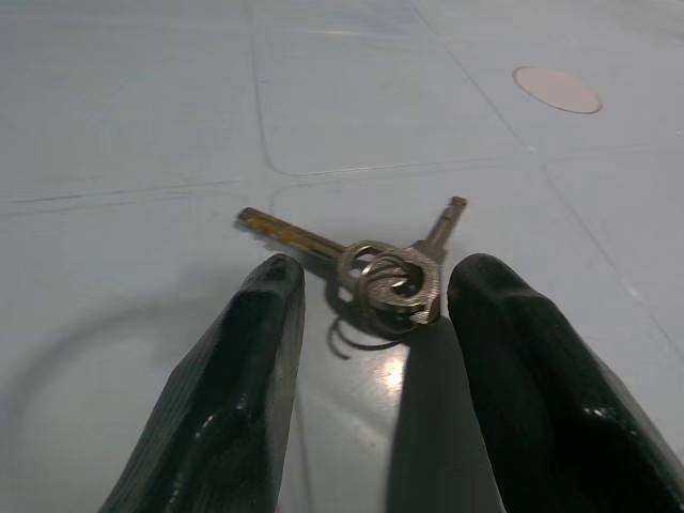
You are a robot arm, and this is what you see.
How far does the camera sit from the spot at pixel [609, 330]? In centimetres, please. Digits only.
12.1
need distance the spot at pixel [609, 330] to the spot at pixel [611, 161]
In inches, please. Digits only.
4.1
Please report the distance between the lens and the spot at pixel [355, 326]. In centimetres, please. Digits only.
10.8
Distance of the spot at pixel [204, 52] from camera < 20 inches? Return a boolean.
True
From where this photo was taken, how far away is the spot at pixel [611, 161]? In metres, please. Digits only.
0.191
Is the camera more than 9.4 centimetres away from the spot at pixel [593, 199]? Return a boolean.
True
